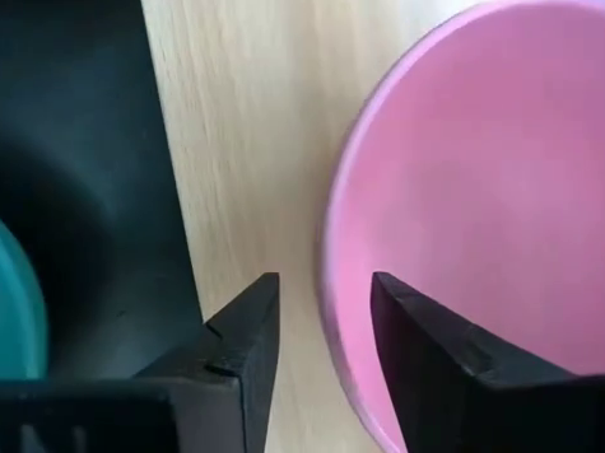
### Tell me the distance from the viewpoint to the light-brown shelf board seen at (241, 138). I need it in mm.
Around 168 millimetres.

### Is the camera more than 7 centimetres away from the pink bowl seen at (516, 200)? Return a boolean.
True

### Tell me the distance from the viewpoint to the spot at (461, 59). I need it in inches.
5.1 inches.

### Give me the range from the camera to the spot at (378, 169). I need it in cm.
It's about 15.3 centimetres away.

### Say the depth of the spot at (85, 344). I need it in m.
Roughly 0.162 metres.

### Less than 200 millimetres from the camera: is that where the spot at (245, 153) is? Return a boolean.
True

